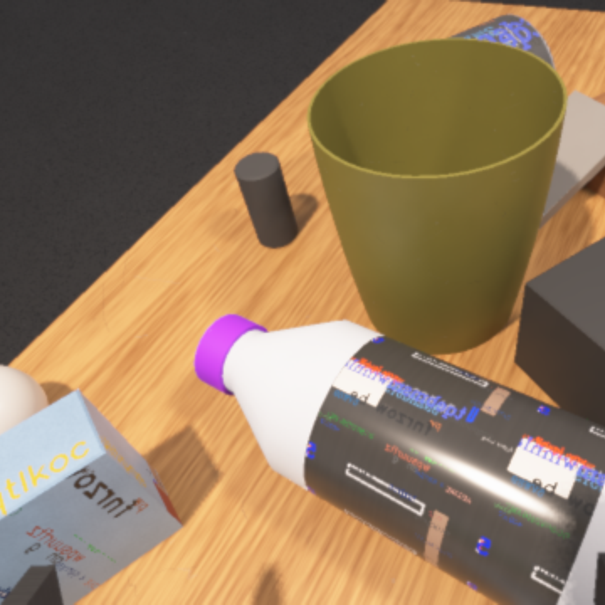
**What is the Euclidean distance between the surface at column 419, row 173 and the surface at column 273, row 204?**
7.5 cm.

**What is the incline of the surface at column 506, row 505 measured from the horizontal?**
29°.

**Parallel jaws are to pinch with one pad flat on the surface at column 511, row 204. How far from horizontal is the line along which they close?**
3°.

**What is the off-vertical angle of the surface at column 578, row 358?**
0°.

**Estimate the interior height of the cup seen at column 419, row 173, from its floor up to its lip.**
9.9 cm.

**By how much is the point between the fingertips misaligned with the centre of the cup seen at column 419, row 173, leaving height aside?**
15.2 cm.

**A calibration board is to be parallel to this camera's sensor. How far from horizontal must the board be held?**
42°.

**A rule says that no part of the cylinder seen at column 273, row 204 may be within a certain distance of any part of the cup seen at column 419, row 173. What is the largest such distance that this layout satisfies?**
4.7 cm.

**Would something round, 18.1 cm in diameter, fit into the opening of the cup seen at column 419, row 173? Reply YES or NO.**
NO.

